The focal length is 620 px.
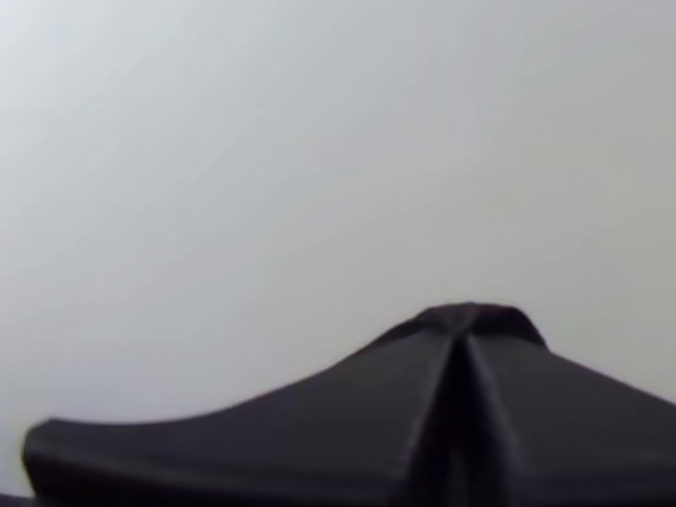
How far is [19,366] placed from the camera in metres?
0.581

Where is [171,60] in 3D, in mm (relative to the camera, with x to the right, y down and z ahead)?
(-140, -151, 478)

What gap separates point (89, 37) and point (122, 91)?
6.7 centimetres

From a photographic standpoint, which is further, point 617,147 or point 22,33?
point 22,33

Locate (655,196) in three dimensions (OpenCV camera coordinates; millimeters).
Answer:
(208, -35, 372)

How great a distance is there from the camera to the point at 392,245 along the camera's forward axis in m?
0.434

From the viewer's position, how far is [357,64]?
1.405 feet

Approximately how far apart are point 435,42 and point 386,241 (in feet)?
0.469

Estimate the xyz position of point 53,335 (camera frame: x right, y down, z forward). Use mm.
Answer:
(-277, 85, 555)

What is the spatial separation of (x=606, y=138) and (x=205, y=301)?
1.060ft

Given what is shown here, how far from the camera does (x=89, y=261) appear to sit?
20.71 inches

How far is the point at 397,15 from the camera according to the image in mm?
415

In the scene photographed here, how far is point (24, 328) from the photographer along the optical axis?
56.9cm

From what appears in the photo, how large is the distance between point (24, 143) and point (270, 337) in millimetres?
310

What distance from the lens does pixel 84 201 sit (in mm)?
519

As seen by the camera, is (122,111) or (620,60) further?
(122,111)

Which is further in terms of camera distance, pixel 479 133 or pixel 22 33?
pixel 22 33

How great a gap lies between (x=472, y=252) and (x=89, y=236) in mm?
329

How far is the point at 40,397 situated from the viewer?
0.575 meters

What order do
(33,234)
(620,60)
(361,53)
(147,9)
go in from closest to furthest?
(620,60)
(361,53)
(147,9)
(33,234)

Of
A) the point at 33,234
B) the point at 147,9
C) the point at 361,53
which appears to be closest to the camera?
the point at 361,53

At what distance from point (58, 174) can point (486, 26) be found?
391 millimetres

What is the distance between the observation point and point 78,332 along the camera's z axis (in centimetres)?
54.2
